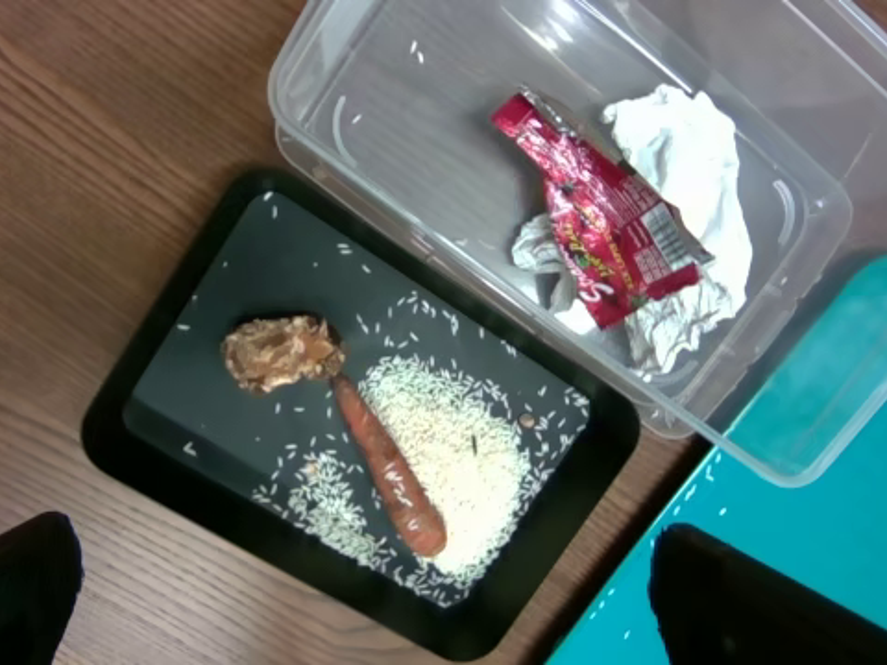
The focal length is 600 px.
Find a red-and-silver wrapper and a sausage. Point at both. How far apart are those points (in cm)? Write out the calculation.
Red-and-silver wrapper: pixel (607, 213), depth ≈ 32.0 cm
Sausage: pixel (388, 471), depth ≈ 35.6 cm
Gap in the image plane ≈ 18.6 cm
Depth gap = 35.6 - 32.0 = 3.6 cm
Distance = √(gap in the image plane² + depth gap²) = √(18.6² + 3.6²) = 18.9 cm
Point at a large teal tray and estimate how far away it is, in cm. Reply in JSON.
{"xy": [856, 527], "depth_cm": 41.4}
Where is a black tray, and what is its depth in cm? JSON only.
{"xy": [172, 388], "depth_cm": 35.2}
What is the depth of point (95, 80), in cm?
32.5
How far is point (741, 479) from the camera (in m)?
0.398
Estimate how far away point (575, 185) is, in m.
0.320
